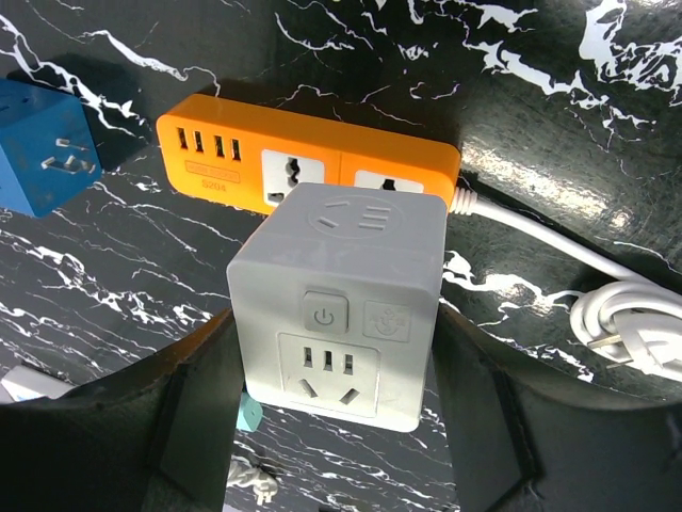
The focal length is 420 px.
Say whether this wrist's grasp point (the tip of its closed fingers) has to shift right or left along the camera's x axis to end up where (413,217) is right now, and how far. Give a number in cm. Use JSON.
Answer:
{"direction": "right", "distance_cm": 2.4}

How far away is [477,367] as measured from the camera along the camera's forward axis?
9.6 centimetres

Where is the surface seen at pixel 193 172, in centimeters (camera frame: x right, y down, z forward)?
(-8.4, -4.9, 23.1)

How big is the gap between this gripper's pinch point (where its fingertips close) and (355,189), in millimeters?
45

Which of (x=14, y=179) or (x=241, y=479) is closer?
(x=14, y=179)

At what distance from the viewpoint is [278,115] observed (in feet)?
0.710

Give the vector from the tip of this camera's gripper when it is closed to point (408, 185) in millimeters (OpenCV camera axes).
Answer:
(32, -55, 47)

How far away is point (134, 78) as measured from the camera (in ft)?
0.787

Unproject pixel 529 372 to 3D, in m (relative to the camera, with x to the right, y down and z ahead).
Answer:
(0.038, 0.023, 0.085)

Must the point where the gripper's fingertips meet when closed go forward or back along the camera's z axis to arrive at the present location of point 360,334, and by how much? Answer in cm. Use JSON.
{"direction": "back", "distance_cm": 3.5}

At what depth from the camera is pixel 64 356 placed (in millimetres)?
533

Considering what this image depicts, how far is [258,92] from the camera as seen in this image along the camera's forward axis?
223mm

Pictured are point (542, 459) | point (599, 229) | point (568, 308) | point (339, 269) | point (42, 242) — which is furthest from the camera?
point (42, 242)

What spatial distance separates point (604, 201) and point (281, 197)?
164 millimetres

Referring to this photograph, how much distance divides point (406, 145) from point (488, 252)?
0.086m

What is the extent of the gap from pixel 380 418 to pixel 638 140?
0.168 meters

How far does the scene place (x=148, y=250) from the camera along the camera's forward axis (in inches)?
13.34

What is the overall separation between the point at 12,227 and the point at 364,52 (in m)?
0.369

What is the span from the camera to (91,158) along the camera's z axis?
11.09 inches

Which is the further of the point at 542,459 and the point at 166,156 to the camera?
the point at 166,156

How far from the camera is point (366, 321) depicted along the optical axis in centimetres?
11.1

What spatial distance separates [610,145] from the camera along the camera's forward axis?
0.622 feet

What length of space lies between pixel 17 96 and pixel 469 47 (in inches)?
10.17

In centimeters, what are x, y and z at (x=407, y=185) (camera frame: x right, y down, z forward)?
(2.9, -3.5, 19.6)

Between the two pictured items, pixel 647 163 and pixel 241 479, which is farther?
pixel 241 479

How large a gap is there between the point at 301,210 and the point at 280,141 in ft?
0.262

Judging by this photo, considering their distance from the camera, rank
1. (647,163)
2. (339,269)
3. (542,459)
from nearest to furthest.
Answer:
1. (542,459)
2. (339,269)
3. (647,163)
